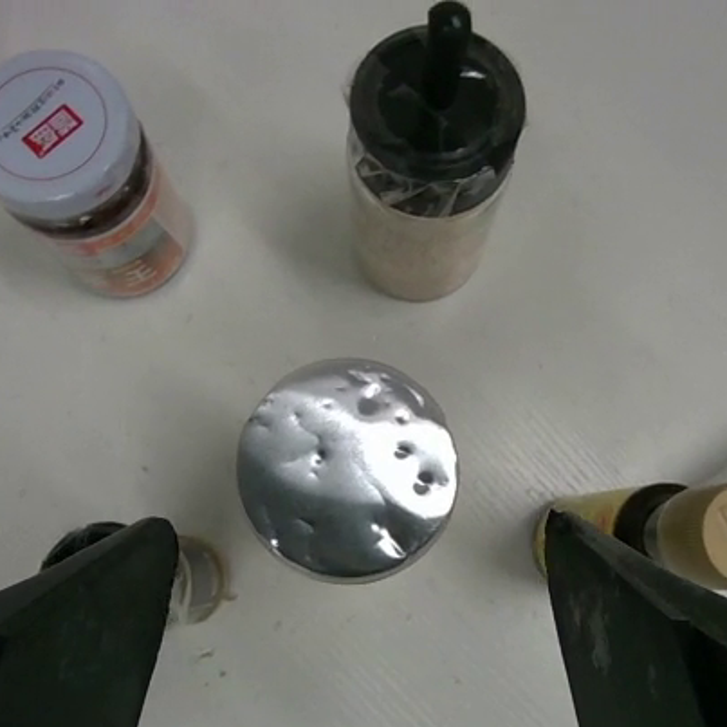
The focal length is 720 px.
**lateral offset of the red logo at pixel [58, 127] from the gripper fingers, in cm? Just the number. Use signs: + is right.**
-11.0

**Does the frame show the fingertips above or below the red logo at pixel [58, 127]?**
below

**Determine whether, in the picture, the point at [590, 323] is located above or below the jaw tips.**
above

